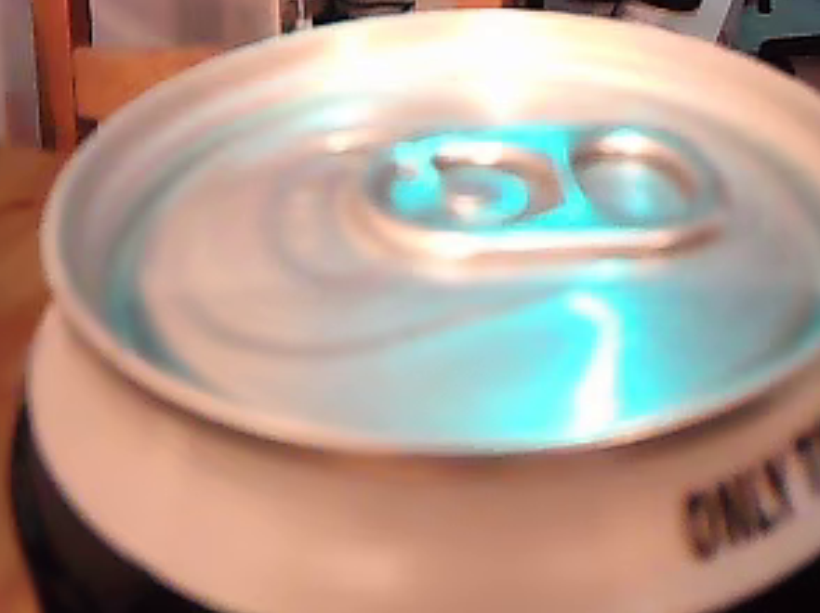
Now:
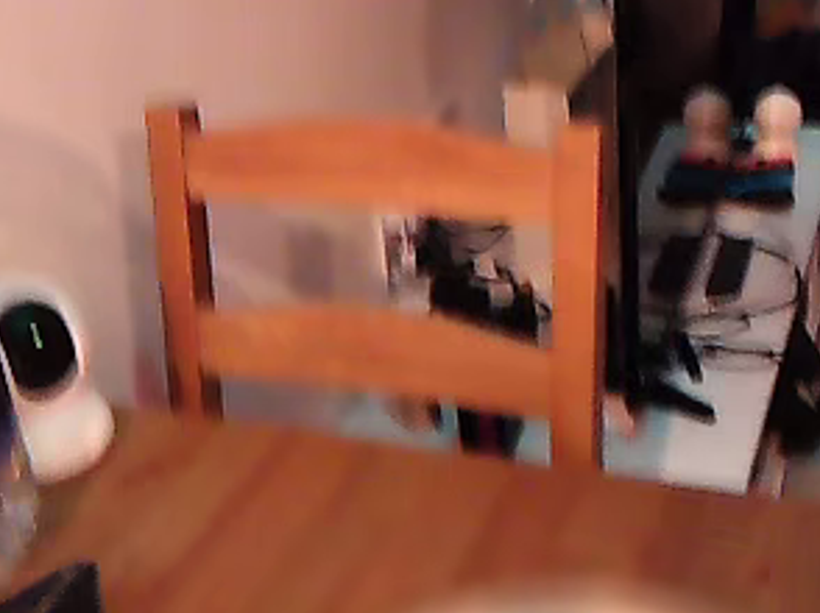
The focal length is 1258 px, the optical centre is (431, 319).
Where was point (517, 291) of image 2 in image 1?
hidden
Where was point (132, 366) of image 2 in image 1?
[1, 105]
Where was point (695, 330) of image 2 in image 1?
hidden
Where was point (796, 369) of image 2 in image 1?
hidden
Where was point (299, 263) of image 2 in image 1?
[188, 19]
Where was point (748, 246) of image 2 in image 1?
hidden
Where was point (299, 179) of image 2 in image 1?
out of view
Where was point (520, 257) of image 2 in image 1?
hidden
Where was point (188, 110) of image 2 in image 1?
out of view
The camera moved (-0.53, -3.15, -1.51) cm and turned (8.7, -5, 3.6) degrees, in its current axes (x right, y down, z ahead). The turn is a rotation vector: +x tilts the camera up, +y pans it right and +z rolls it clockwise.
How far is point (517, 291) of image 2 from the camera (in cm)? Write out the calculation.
In image 1: hidden, so can't triangulate
Estimated depth ≈ 144.3 cm
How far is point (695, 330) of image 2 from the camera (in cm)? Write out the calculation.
In image 1: hidden, so can't triangulate
Estimated depth ≈ 155.3 cm
